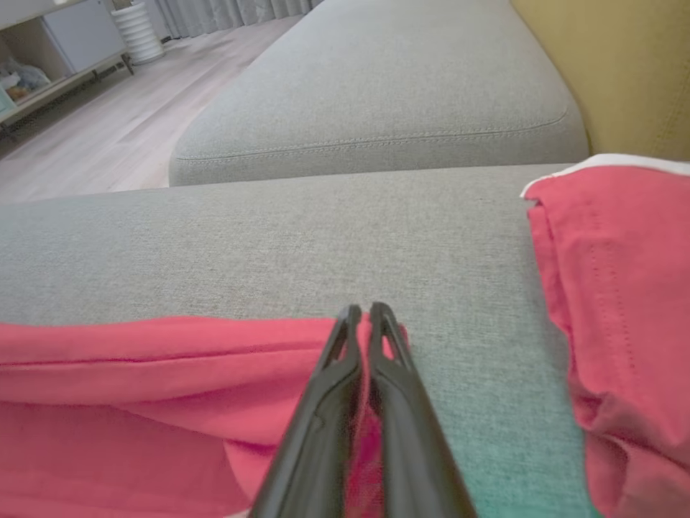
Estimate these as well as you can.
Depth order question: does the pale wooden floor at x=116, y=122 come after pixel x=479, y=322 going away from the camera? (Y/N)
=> Y
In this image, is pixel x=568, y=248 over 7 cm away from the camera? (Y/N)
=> Y
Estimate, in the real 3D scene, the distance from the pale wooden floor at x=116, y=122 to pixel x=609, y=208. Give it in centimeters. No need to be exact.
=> About 223 cm.
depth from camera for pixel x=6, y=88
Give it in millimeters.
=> 1977 mm or so.
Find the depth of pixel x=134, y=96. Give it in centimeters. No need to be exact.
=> Looks like 218 cm.
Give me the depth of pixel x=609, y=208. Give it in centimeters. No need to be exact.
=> The depth is 13 cm.
